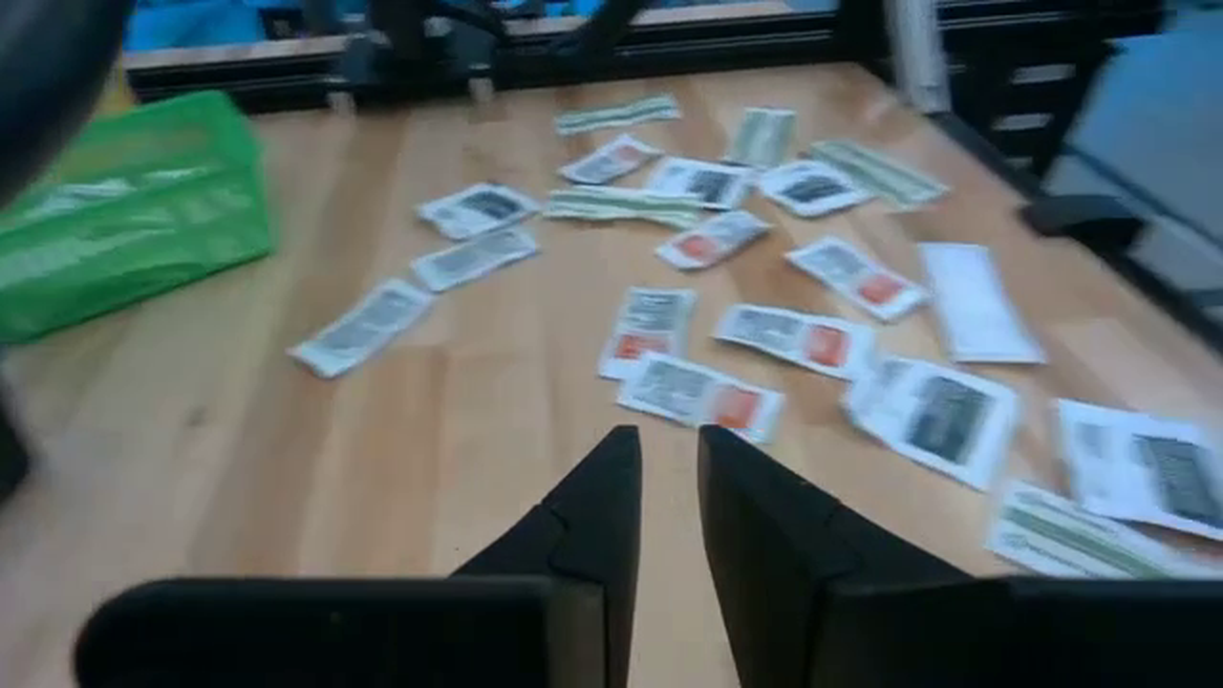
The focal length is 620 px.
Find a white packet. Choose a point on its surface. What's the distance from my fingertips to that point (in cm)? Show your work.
Where the fingertips would meet: at (673, 458), depth ~ 11.0 cm
White packet: at (673, 388), depth ~ 25.3 cm
Ahead = object depth - fingertip depth = 25.3 - 11.0 = 14.3 cm
Right of the fingertips ~ 1.4 cm
Down from the fingertips ~ -0.3 cm
Total distance = sqrt(ahead**2 + right**2 + down**2) = sqrt(14.3**2 + 1.4**2 + (-0.3)**2) = 14.4 cm
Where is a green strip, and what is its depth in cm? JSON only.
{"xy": [1101, 551], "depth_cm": 19.4}
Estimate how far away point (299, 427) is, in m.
0.246
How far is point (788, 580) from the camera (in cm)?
6.6
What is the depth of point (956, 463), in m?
0.220
